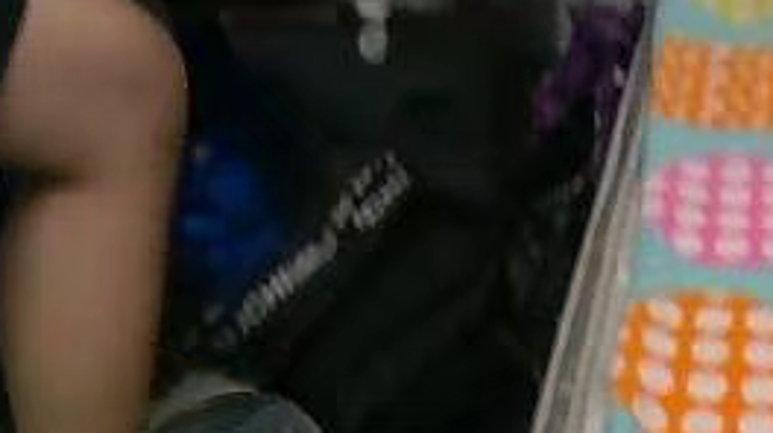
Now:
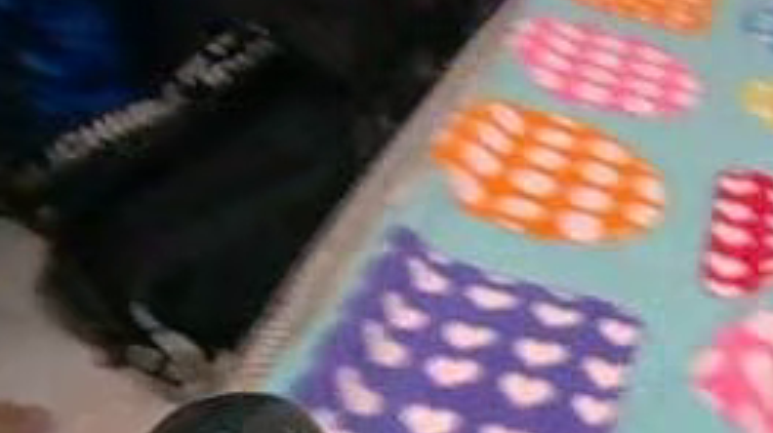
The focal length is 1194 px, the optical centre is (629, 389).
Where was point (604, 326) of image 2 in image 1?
out of view
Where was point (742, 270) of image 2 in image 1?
out of view
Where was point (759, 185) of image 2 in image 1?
out of view
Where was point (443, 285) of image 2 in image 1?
out of view
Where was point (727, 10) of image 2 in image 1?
out of view
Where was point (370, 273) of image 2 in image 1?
out of view
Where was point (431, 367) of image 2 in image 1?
out of view
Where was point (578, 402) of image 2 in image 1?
out of view
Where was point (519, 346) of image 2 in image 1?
out of view
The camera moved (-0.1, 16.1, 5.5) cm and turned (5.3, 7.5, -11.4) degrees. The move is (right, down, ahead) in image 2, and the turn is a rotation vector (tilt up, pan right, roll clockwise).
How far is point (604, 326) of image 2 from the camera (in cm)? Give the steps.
Match in image 1: out of view, so can't triangulate
Depth ≈ 49.9 cm
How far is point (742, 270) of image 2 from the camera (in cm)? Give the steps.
Match in image 1: out of view, so can't triangulate
Depth ≈ 57.5 cm
